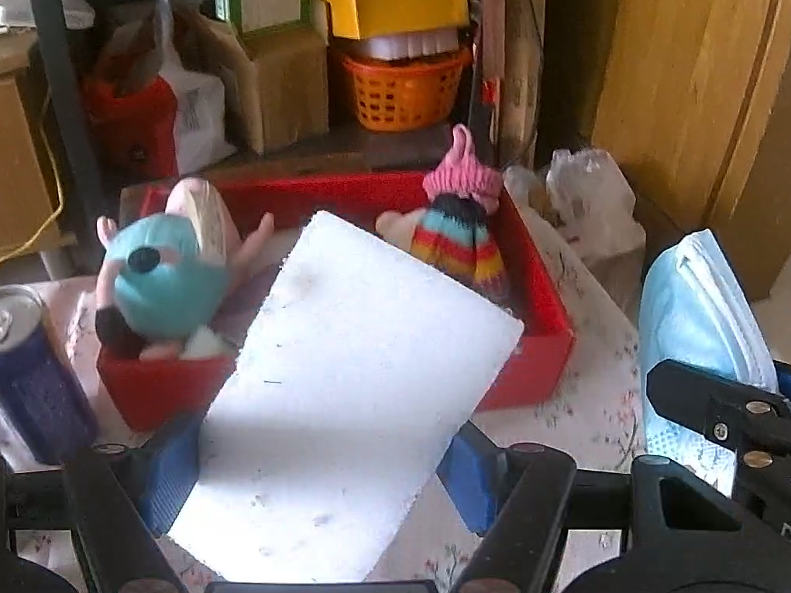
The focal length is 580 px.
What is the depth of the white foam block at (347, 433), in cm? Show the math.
True size ≈ 5.2 cm
Opposite edges: (235, 367), (428, 482)
Apparent size = √((428 - 235)² + (482 - 367)²) = 225 px
Distance from the camera = focal length · true size / apparent size = 580 · 5.2 / 225 = 13.4 cm
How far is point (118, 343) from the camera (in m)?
0.327
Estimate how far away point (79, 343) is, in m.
0.410
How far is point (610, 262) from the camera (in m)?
0.740
